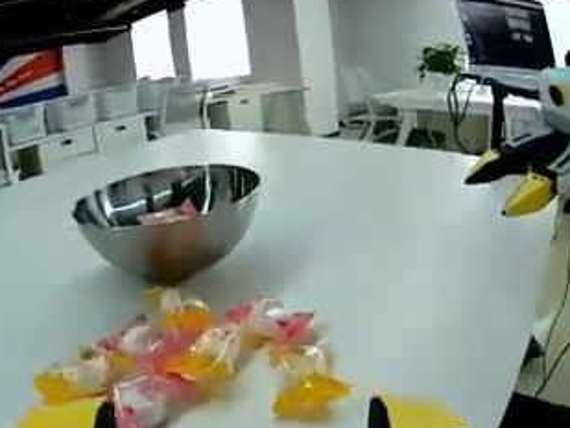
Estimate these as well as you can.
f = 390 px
Operator: Which way along the image's horizontal axis does the monitor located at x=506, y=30 need to go to meet the steel bowl located at x=170, y=251? Select left or right.
[1] left
[2] right
Robot: [1] left
Operator: Seen from the camera, does the steel bowl located at x=170, y=251 have to move closer or farther to get over to the monitor?
[1] closer
[2] farther
Robot: [2] farther
Operator: Which direction on screen, down or up, brings the steel bowl located at x=170, y=251 to the monitor?
[1] down
[2] up
Robot: [2] up
Operator: Is the steel bowl located at x=170, y=251 skinnier than 8 centimeters?
[1] Yes
[2] No
Robot: [2] No
